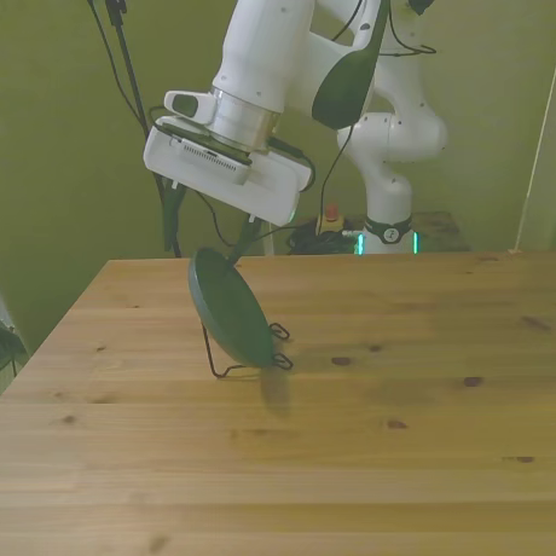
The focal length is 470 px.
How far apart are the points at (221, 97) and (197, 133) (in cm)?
5.6
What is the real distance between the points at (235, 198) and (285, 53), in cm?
17.5
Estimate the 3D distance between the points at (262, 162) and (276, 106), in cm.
6.5
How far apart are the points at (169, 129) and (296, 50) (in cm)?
17.8
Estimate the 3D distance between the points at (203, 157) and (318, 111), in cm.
15.7
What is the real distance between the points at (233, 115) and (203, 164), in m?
0.081
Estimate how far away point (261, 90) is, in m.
0.522
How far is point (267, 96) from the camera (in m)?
0.529
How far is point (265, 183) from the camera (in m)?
0.578
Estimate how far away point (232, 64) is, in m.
0.515
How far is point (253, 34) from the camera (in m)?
0.495
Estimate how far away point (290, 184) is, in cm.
57.1
